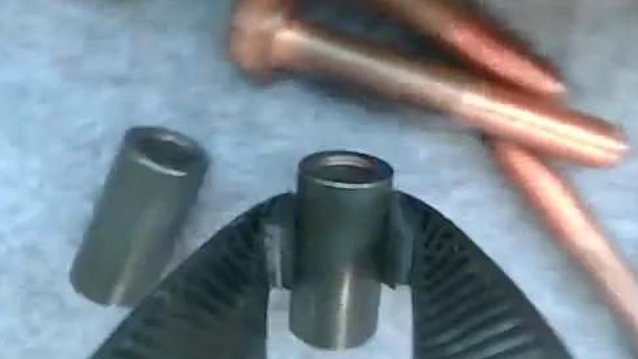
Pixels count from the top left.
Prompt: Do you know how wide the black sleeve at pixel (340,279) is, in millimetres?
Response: It's about 26 millimetres across.

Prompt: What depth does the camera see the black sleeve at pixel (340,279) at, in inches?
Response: That's 4.4 inches.

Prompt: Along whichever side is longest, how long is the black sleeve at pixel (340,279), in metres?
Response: close to 0.038 metres

